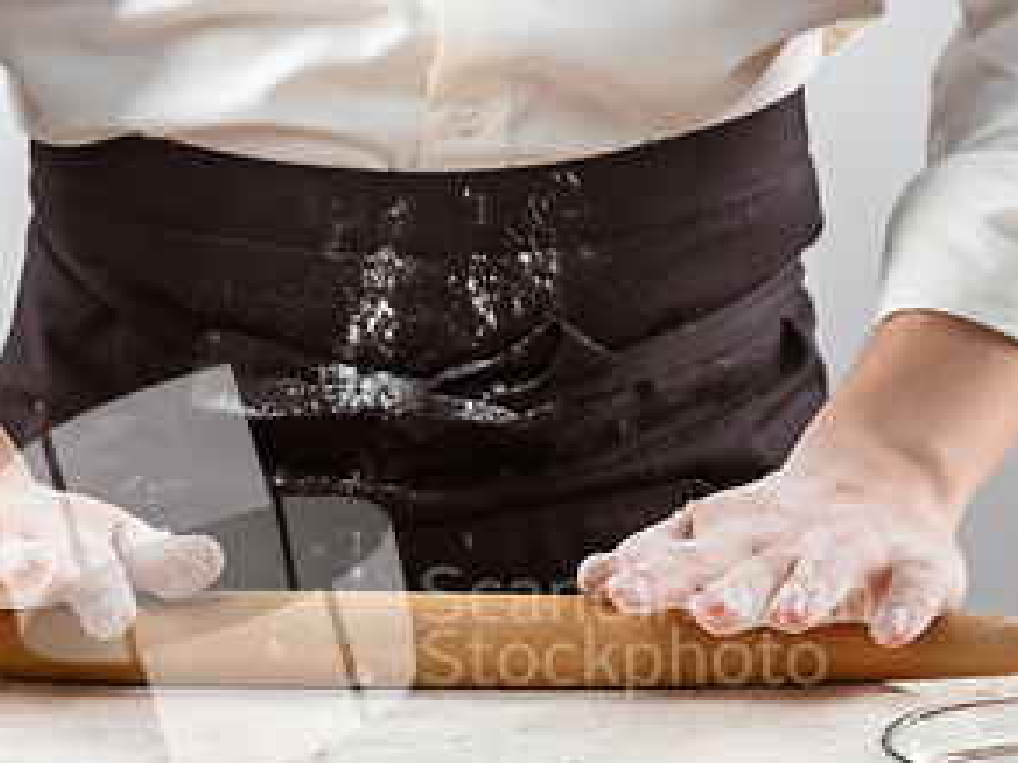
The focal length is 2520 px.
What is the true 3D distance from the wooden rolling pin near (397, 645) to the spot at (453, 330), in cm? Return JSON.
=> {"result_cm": 16.8}
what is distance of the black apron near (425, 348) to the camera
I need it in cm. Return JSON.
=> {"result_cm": 103.2}
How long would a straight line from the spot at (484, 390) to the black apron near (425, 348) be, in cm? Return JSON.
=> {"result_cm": 3.1}
